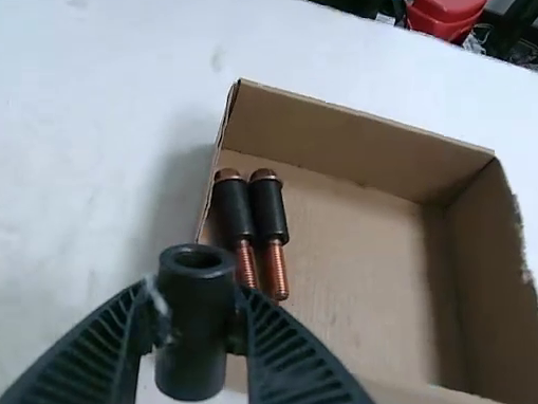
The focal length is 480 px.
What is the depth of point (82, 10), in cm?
36.4
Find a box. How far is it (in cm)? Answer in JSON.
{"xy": [367, 152], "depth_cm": 29.4}
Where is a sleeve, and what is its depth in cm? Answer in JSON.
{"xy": [191, 323], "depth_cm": 11.9}
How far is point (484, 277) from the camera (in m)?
0.264
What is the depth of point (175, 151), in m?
0.303
